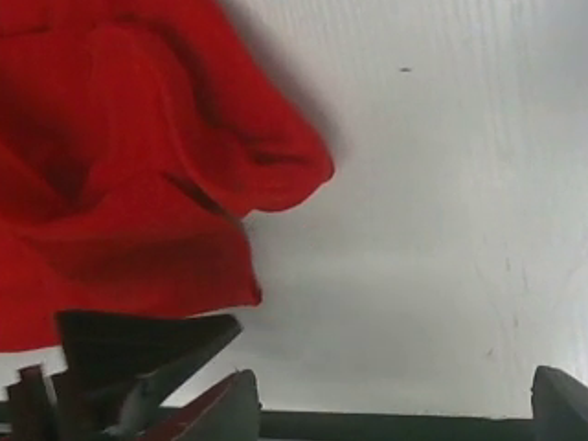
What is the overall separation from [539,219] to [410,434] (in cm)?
15.5

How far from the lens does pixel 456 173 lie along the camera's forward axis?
30.5 centimetres

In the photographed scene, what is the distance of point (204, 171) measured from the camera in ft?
1.064

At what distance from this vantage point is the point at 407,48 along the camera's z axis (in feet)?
0.958

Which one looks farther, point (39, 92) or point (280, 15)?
point (39, 92)

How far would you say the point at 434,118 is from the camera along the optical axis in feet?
0.981

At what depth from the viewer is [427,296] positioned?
1.111ft

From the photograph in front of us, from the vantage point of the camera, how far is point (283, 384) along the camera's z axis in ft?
1.334

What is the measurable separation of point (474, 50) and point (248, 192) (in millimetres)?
116

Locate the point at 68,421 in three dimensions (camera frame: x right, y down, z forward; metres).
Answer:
(-0.079, 0.071, 0.260)

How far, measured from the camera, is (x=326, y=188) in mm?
337

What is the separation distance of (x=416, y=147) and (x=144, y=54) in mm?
121

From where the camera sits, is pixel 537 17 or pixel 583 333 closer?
pixel 537 17

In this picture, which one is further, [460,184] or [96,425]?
[460,184]

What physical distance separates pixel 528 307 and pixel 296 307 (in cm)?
12.1

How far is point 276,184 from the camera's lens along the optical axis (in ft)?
1.071

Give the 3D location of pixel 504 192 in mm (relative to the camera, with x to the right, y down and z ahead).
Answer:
(90, -12, 299)

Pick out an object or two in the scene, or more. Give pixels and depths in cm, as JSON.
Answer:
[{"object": "red shirt", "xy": [13, 125], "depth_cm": 37.2}]
